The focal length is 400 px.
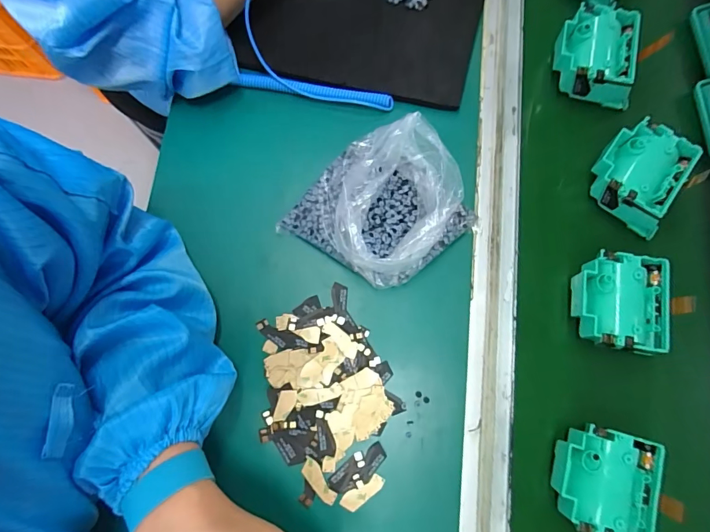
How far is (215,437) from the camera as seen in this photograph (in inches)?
12.74

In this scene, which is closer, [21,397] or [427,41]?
[21,397]

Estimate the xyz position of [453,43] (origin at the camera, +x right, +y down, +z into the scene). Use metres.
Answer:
(0.098, -0.220, 0.399)

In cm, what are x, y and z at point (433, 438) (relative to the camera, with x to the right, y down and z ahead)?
(6.3, 13.8, 32.3)

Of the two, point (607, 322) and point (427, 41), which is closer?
point (607, 322)

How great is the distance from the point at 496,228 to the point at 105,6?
1.134ft

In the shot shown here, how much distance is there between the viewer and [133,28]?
314 mm

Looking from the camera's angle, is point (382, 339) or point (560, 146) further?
point (560, 146)

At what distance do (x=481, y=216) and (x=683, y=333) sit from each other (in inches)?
8.33

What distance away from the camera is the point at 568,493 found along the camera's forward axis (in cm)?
28.9

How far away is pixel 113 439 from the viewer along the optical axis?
0.794ft

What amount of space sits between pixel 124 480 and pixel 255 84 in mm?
343

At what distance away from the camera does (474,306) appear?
1.143 feet

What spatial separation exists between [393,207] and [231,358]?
0.623 ft

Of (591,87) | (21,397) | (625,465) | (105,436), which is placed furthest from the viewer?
(591,87)

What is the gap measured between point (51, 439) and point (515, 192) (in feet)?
1.265

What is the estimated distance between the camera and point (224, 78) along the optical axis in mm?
369

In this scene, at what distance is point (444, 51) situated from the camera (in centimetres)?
39.6

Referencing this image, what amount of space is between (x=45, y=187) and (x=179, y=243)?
0.139 meters

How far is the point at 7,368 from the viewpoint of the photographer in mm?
199

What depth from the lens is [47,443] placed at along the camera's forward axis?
21.7 cm

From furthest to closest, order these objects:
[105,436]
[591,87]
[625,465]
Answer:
[591,87]
[625,465]
[105,436]

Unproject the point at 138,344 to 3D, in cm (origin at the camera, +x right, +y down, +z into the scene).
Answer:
(-14.9, 5.4, 27.7)
